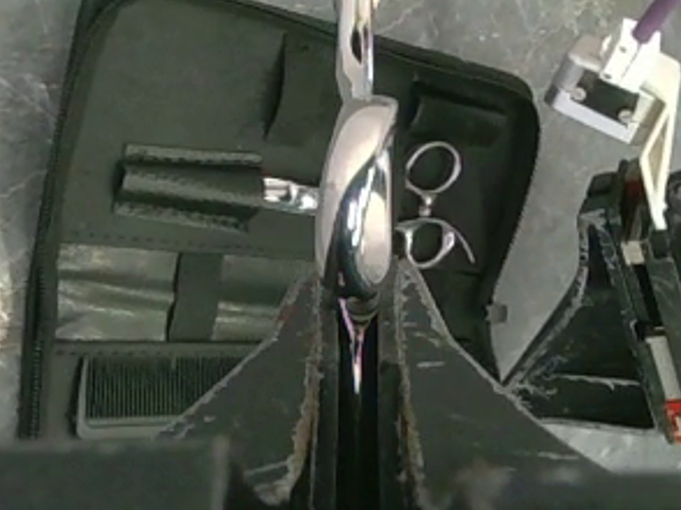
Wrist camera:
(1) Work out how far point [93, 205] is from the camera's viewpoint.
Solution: About 315 mm
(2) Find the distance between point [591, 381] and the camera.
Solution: About 393 mm
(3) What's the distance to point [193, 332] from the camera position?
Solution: About 338 mm
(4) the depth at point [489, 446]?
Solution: About 79 mm
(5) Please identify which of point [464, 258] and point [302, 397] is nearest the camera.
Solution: Point [302, 397]
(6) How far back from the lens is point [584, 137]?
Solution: About 494 mm
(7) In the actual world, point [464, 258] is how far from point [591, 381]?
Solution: About 76 mm
